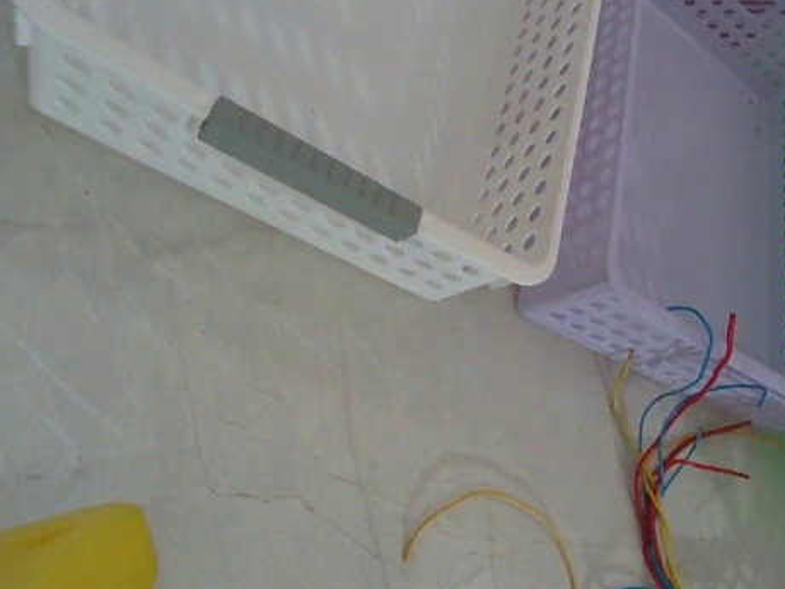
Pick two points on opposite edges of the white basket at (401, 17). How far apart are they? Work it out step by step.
Physical span: about 22.9 cm
Edges: (29, 85), (584, 85)
Span in pixels = 584 - 29 = 555 px
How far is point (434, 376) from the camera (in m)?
0.33
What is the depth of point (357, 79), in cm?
34.5
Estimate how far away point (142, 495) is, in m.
0.24
